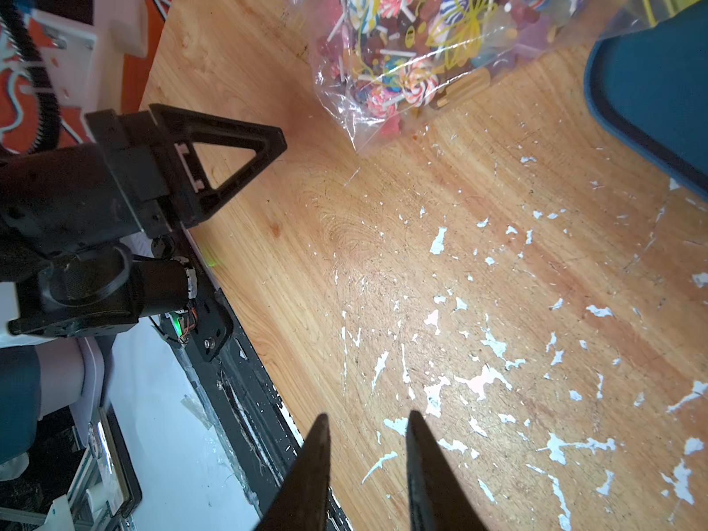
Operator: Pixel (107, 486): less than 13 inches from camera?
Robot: nope
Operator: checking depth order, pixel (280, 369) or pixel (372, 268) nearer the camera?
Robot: pixel (372, 268)
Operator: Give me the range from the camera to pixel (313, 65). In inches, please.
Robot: 10.8 inches
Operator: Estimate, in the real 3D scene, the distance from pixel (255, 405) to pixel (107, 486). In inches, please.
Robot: 17.9 inches
